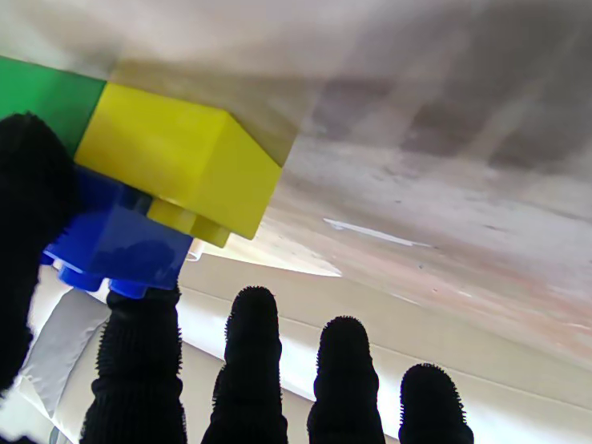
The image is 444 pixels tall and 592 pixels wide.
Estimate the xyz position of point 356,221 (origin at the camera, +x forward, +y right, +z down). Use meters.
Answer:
(0.144, 0.018, 0.000)

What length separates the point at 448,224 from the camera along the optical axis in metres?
0.103

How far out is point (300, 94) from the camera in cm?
6.2

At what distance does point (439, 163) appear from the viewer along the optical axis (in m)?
0.070

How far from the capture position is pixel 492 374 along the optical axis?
42.1 cm

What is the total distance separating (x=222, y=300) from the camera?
22.71 inches

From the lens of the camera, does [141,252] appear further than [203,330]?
No

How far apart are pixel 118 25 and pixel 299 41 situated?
29 mm

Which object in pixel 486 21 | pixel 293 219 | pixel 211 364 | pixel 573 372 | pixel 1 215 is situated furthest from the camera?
pixel 211 364

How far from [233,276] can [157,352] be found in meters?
0.474

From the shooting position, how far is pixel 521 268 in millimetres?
121

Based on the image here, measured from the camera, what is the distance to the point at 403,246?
159 mm

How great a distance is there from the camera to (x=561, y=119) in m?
0.048

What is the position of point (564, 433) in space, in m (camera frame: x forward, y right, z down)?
(0.391, 0.215, 0.173)

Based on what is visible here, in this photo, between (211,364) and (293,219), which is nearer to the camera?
(293,219)

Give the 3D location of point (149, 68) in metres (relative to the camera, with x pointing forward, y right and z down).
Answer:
(0.072, -0.025, -0.026)

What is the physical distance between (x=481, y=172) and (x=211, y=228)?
0.049 metres

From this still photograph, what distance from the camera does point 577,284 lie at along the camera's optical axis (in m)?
0.116

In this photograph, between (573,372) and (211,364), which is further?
(211,364)

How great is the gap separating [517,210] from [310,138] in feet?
0.116

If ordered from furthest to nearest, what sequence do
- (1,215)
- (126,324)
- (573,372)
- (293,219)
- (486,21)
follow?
1. (573,372)
2. (293,219)
3. (126,324)
4. (1,215)
5. (486,21)

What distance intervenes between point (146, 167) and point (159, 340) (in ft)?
0.190

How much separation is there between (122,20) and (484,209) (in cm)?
6.8
